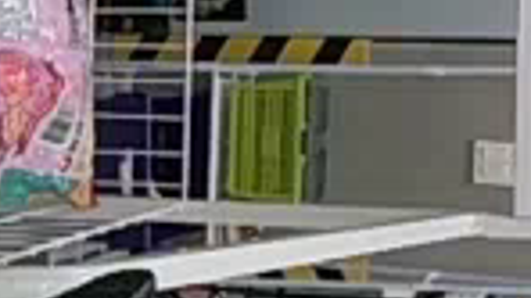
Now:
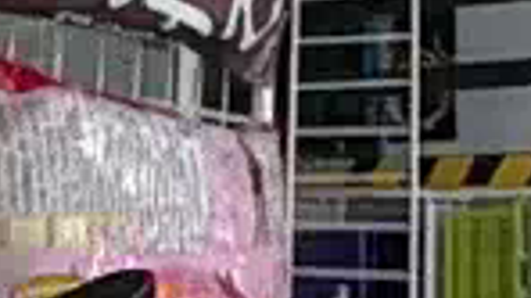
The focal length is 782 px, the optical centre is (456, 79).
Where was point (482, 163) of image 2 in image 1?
[269, 43]
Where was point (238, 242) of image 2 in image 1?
[57, 39]
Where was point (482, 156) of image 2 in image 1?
[269, 37]
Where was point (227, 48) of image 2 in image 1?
out of view
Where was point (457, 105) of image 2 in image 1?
out of view
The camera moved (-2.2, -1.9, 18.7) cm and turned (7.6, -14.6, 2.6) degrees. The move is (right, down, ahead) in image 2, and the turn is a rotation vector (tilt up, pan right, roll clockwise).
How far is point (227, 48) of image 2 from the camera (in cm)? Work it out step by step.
In image 1: out of view, so can't triangulate
Depth ~ 39.6 cm
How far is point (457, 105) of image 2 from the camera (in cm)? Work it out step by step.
In image 1: out of view, so can't triangulate
Depth ~ 224.2 cm
